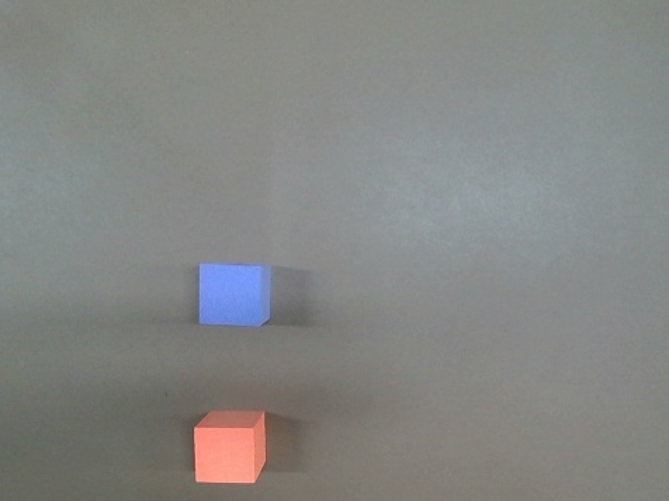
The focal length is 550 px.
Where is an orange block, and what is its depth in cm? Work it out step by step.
Location: (229, 438)
Edge pixels: (229, 411), (229, 482)
Apparent size = 482 − 411 = 71 px
Actual size ≈ 7.5 cm
Distance = focal length × actual size / apparent size = 550 × 7.5 / 71 = 58.1 cm
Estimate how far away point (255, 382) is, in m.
0.610
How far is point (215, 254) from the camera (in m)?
0.588
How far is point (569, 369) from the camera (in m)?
0.612
